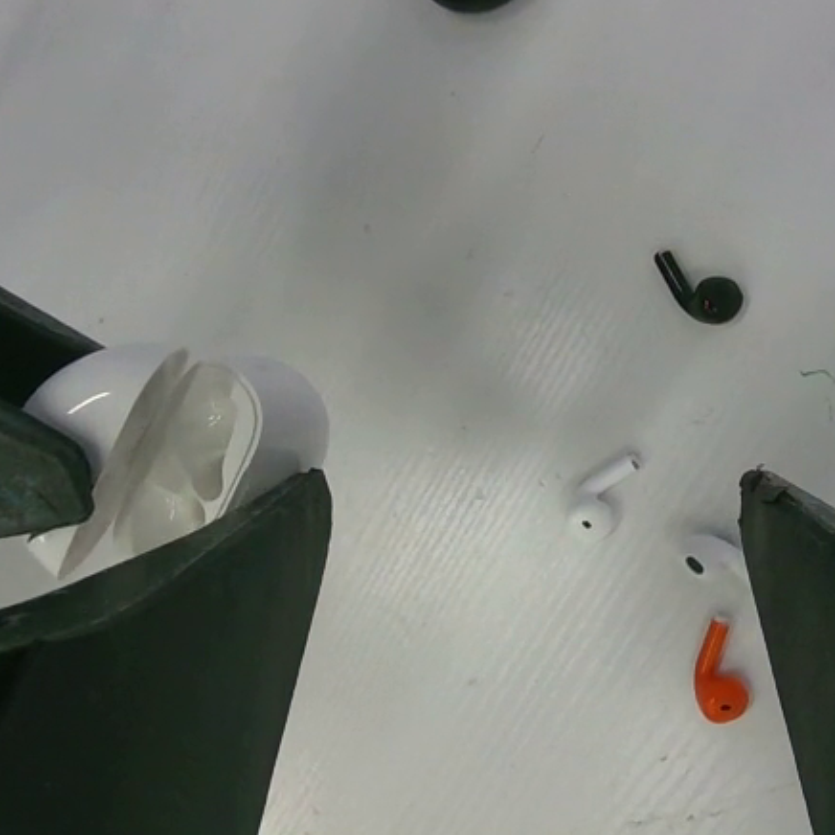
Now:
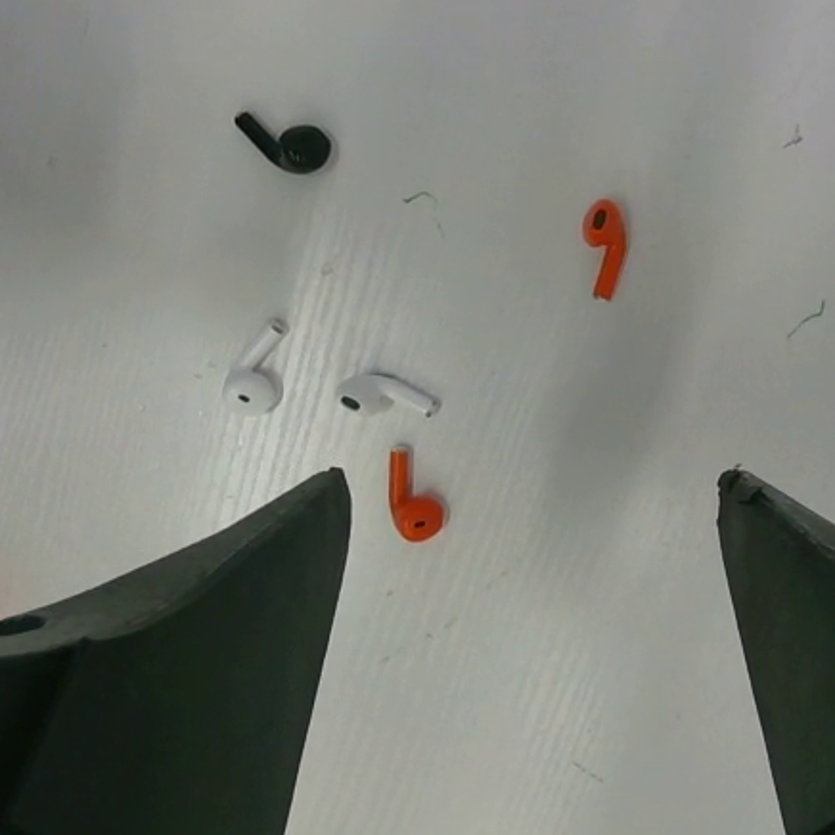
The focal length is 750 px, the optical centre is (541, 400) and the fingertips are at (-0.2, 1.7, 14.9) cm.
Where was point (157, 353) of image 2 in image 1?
[512, 450]
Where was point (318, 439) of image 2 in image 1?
[645, 586]
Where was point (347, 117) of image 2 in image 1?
[763, 279]
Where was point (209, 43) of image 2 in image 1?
[651, 176]
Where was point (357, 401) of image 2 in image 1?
[701, 565]
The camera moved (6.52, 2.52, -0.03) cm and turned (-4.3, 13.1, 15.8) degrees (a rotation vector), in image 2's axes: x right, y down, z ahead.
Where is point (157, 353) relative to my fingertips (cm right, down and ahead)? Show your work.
In image 1: (512, 450)
Lens distortion: small
Without the rotation = (512, 450) rotated by (4.3, -13.1, -15.8) degrees = (346, 425)
Shift in x = 346 − 157 = 189 px
Pixels from centre = 346 − 541 = -195 px
Depth = (focal length × move right − pixels from centre × move ahead) / shift = (750 × 6.52 − (-195) × (-0.03)) / 189 = (4890 − 5.85) / 189 = 4884.15 / 189 = 25.8 cm
Right of the camera = (x − centre x) × depth / focal length = (157 − 541) × 25.8 / 750 = -13.2 cm
Down from the camera = (y − centre y) × depth / focal length = (353 − 400) × 25.8 / 750 = -1.6 cm
Offset = (right, down, depth) − fingertips = (-13.2, -1.6, 25.8) − (-0.2, 1.7, 14.9) = (-13.0, -3.3, 10.9) cm
Between the fingers? no
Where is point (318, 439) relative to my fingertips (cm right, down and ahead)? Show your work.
In image 1: (645, 586)
Lens distortion: small
Without the rotation = (645, 586) rotated by (4.3, -13.1, -15.8) degrees = (512, 515)
Shift in x = 512 − 318 = 194 px
Pixels from centre = 512 − 541 = -29 px
Depth = (focal length × move right − pixels from centre × move ahead) / shift = (750 × 6.52 − (-29) × (-0.03)) / 194 = (4890 − 0.87) / 194 = 4889.13 / 194 = 25.2 cm
Right of the camera = (x − centre x) × depth / focal length = (318 − 541) × 25.2 / 750 = -7.5 cm
Down from the camera = (y − centre y) × depth / focal length = (439 − 400) × 25.2 / 750 = 1.3 cm
Offset = (right, down, depth) − fingertips = (-7.5, 1.3, 25.2) − (-0.2, 1.7, 14.9) = (-7.3, -0.4, 10.3) cm
Between the fingers? no
